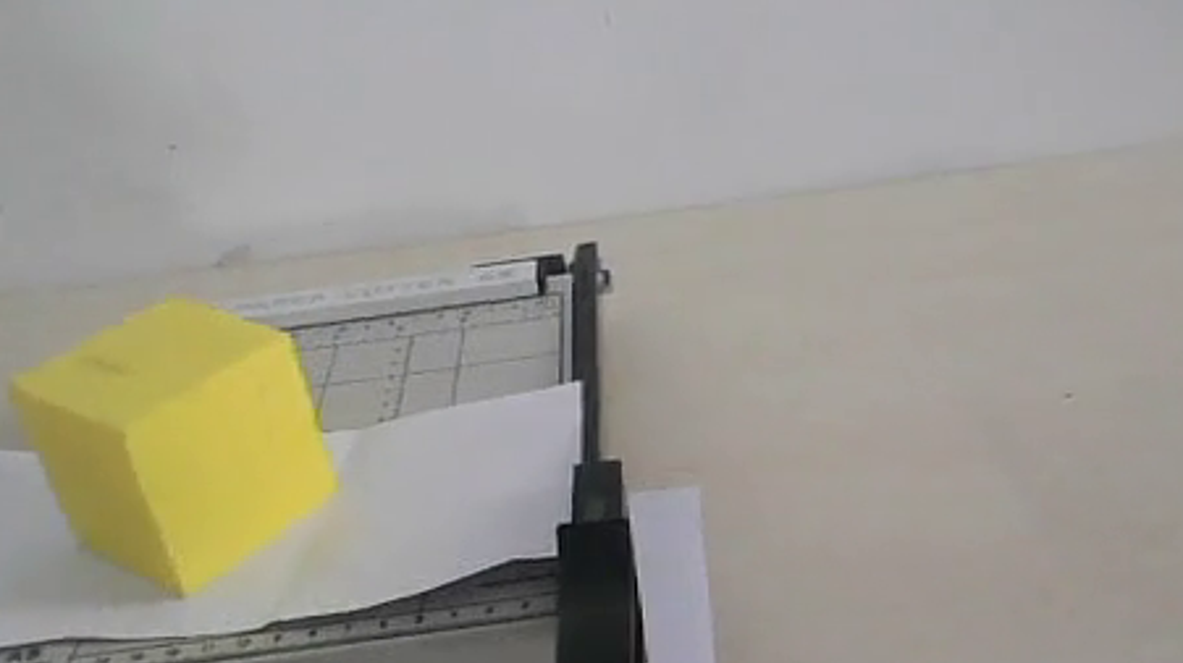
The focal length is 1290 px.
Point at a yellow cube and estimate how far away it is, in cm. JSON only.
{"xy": [171, 428], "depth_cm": 37.7}
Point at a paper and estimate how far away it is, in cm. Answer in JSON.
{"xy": [452, 493], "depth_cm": 42.3}
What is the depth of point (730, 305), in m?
0.585
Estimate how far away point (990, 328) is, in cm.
53.9
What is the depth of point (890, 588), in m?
0.416
